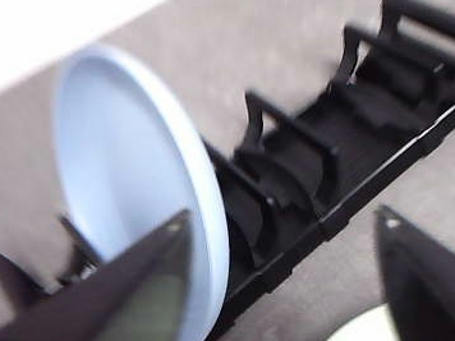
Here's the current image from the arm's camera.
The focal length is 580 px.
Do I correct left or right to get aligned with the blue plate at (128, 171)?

Left.

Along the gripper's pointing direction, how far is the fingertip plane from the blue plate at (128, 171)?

24.8cm.

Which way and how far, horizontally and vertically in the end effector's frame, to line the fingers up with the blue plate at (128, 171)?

10.9cm to the left; 11.0cm down.

